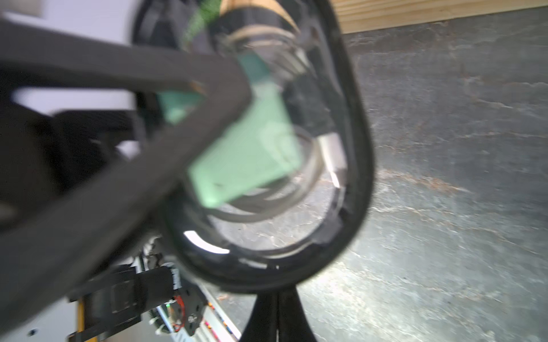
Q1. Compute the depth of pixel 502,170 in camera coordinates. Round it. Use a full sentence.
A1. From the viewpoint of this photo, pixel 502,170 is 17 centimetres away.

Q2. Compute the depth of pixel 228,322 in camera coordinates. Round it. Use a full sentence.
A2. From the viewpoint of this photo, pixel 228,322 is 31 centimetres away.

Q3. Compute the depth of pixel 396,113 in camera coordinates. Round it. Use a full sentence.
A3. From the viewpoint of this photo, pixel 396,113 is 22 centimetres away.

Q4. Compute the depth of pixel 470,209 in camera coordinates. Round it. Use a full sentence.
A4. From the viewpoint of this photo, pixel 470,209 is 18 centimetres away.

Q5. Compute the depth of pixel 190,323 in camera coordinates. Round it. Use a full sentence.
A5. From the viewpoint of this photo, pixel 190,323 is 35 centimetres away.

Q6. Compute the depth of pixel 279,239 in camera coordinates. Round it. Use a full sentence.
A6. From the viewpoint of this photo, pixel 279,239 is 7 centimetres away.

